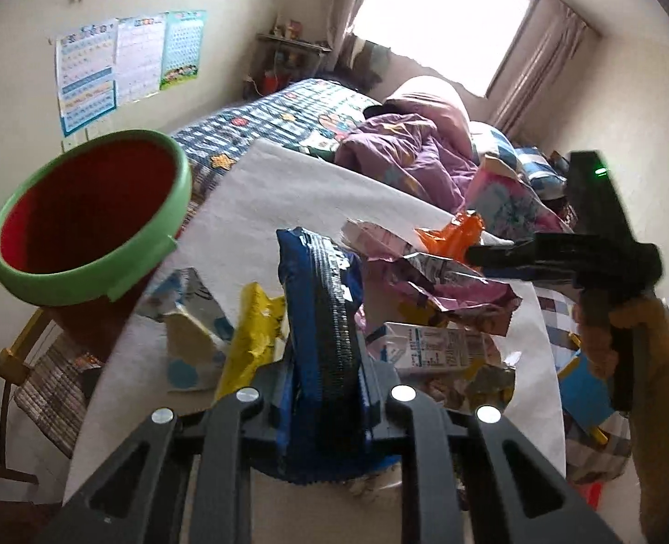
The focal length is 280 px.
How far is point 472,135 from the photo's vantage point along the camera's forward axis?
1.698m

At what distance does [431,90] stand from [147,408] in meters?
2.018

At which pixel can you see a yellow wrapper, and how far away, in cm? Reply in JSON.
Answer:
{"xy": [255, 335], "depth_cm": 18.3}

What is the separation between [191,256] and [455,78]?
294.6 centimetres

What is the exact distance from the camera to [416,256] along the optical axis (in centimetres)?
25.4

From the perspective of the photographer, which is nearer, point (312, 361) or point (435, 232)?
point (312, 361)

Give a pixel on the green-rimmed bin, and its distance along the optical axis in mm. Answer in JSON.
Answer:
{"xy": [94, 220], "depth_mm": 293}

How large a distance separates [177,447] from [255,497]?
5.47 inches

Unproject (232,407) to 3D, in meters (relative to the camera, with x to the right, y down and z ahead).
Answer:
(-0.029, 0.039, 0.071)

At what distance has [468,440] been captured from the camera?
0.064 meters

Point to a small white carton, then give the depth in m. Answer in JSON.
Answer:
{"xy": [439, 349], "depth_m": 0.212}

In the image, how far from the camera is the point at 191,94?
1670mm

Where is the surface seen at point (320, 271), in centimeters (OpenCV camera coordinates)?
(-0.6, 0.0, 11.4)

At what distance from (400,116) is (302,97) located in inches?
25.73

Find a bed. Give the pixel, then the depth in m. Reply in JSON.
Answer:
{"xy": [310, 109], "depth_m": 1.425}

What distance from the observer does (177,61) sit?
130.3 cm

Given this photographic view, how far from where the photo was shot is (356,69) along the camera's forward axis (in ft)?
7.469

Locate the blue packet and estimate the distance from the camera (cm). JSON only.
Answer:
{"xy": [324, 312], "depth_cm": 10.6}

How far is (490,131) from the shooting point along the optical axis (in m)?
1.647

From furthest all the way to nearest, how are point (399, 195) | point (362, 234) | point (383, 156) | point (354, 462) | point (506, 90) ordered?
point (506, 90)
point (383, 156)
point (399, 195)
point (362, 234)
point (354, 462)

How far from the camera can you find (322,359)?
9.8 cm

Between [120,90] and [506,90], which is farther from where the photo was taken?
[506,90]
